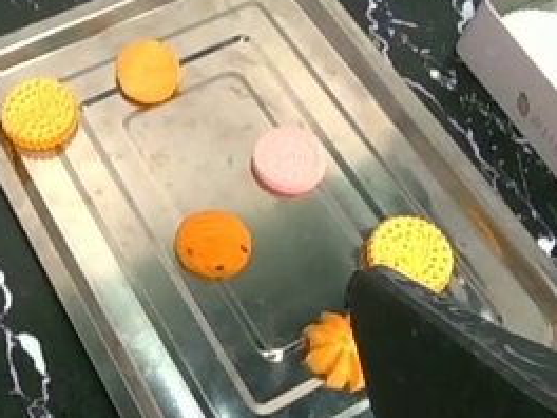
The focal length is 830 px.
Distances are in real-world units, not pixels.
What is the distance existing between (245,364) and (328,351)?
0.04 metres

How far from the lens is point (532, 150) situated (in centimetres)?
55.6

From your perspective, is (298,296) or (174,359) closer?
(174,359)

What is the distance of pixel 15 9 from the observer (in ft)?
1.77

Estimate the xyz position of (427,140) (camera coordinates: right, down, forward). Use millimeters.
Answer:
(90, -43, 536)

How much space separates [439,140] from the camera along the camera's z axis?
0.53 metres

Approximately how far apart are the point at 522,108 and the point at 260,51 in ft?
0.55

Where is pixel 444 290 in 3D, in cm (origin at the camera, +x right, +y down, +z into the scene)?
(9.2, 4.6, 49.9)

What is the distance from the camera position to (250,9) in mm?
570

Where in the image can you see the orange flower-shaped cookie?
(338, 349)

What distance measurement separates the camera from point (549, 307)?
1.649 ft

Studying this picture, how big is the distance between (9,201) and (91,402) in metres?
0.13

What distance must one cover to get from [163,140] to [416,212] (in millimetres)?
160

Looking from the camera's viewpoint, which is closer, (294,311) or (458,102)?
(294,311)

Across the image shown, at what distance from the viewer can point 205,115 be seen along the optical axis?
20.64 inches

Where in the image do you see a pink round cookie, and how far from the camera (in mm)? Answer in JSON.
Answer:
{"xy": [290, 157], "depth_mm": 516}

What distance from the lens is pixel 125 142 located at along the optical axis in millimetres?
505

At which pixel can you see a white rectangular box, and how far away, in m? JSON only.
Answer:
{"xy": [545, 140], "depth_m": 0.544}

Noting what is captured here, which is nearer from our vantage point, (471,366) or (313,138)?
(471,366)

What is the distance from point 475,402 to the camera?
108 millimetres

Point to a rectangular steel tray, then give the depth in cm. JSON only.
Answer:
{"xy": [142, 362], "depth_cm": 44.6}
